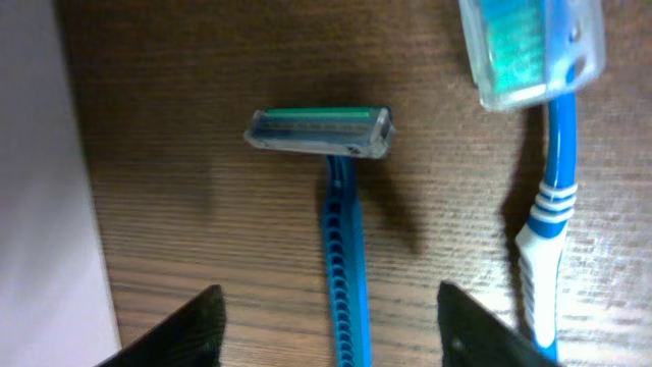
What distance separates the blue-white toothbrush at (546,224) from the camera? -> 8.8 cm.
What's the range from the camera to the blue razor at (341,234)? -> 10.6 cm, roughly.
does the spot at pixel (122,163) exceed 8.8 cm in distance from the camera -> Yes
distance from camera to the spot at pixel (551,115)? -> It's roughly 8.2 cm from the lens.
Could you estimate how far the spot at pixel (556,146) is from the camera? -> I'd estimate 8.3 cm.
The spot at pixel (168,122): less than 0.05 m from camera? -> No
